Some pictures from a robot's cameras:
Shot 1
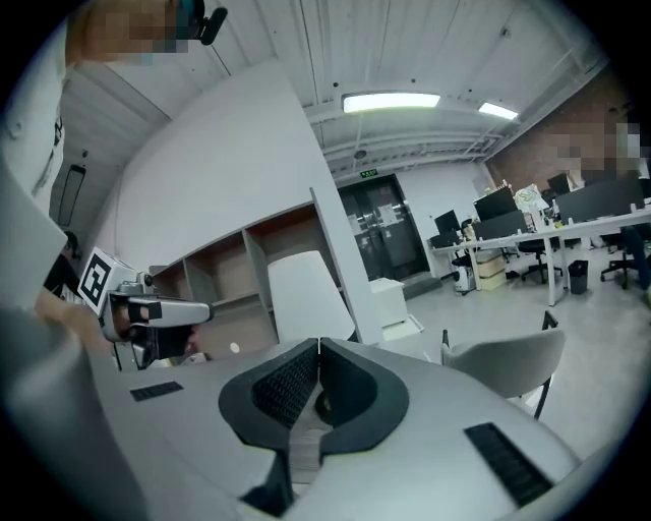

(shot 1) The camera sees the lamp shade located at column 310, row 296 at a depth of 0.9ft.
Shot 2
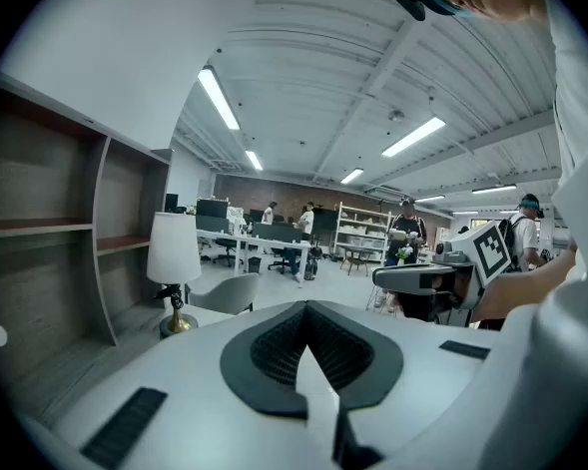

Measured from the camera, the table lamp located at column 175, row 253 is 1.2ft away.
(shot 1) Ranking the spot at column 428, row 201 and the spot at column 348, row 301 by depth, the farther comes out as the spot at column 428, row 201.
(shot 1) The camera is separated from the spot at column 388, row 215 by 10.2ft.
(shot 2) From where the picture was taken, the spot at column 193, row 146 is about 10.3ft away.
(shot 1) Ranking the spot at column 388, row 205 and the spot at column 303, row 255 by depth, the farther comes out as the spot at column 388, row 205.
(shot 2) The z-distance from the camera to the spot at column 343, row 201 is 16.1ft.
